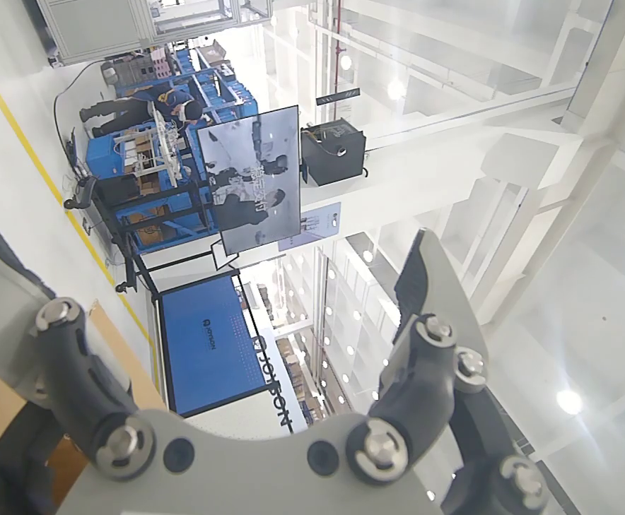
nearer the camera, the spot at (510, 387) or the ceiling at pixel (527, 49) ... the ceiling at pixel (527, 49)
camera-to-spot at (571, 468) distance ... 4.83 metres
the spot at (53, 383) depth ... 0.07 metres
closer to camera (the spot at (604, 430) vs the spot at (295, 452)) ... the spot at (295, 452)
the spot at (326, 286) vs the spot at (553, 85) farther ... the spot at (326, 286)
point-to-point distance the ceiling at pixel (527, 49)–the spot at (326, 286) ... 5.30 metres
